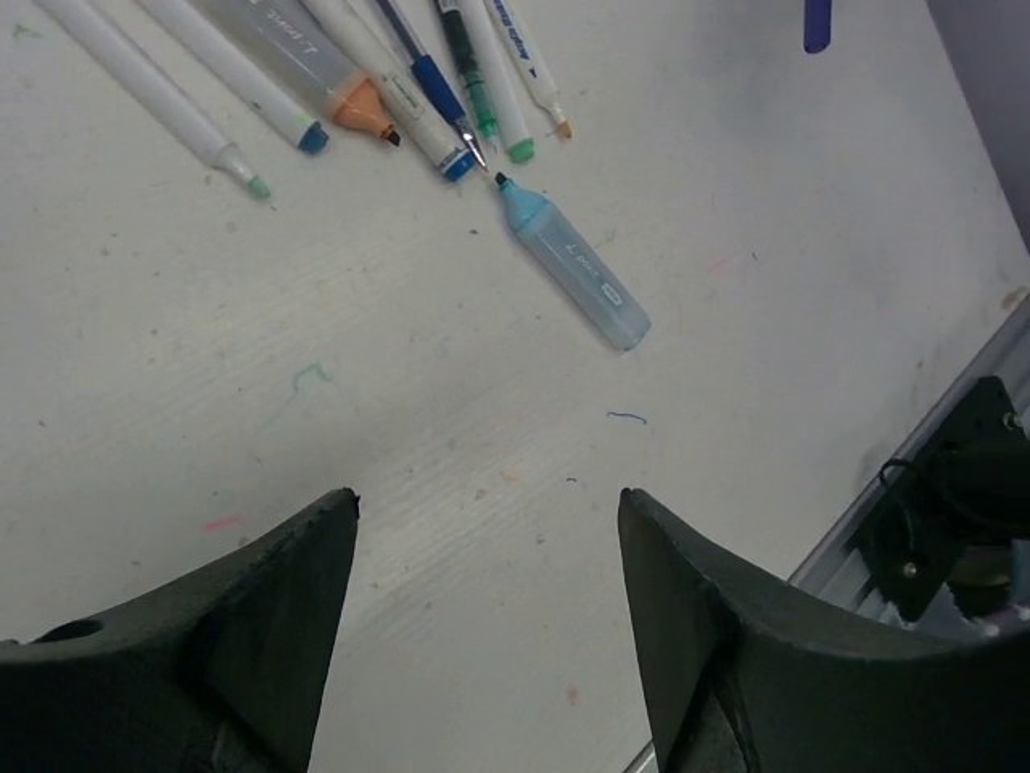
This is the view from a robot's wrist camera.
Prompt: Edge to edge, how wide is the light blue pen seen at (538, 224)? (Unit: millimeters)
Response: 21 millimeters.

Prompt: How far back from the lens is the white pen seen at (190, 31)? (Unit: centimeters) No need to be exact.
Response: 23 centimeters.

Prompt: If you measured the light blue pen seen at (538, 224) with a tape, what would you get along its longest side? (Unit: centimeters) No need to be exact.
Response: 10 centimeters.

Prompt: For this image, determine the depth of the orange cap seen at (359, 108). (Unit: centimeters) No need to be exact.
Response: 25 centimeters.

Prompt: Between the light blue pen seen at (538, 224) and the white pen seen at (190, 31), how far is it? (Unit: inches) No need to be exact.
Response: 6 inches.

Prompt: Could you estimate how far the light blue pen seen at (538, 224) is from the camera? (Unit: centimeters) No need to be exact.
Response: 28 centimeters.

